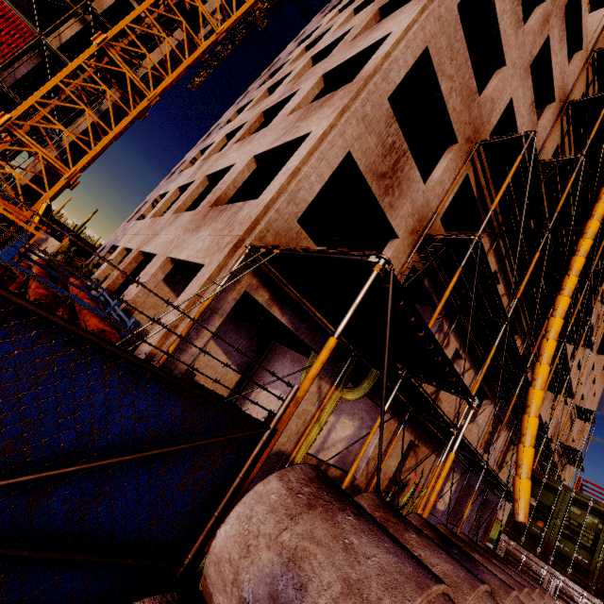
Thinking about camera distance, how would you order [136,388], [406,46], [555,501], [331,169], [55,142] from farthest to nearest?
1. [55,142]
2. [555,501]
3. [406,46]
4. [331,169]
5. [136,388]

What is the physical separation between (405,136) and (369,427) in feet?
34.3

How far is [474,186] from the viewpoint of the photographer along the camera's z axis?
34.8 ft

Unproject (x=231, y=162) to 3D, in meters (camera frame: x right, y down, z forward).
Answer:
(-2.46, -4.87, 10.56)

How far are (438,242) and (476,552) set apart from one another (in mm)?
6992

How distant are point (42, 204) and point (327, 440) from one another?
14.4m

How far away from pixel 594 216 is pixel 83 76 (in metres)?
23.4

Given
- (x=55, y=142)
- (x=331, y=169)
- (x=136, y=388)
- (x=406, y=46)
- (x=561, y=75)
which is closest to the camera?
(x=136, y=388)

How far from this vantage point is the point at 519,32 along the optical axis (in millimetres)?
10648

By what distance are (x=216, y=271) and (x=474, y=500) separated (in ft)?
61.9

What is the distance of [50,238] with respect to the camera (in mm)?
11844

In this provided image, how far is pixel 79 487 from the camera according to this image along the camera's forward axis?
1.79 m

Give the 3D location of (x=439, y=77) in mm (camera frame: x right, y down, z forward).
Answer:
(3801, -6204, 8359)

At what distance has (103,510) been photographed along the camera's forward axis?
1894 mm

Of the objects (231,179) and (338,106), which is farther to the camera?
(231,179)

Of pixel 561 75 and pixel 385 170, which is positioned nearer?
pixel 385 170

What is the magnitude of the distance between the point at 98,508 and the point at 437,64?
11153 mm

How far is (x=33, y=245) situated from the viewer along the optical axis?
56.6 inches

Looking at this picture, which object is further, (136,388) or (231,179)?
(231,179)

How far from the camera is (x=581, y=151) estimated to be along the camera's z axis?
1534 centimetres

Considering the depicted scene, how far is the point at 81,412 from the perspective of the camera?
68.1 inches

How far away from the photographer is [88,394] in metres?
1.73

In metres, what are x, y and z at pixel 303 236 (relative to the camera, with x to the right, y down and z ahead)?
(0.03, -1.41, 6.49)
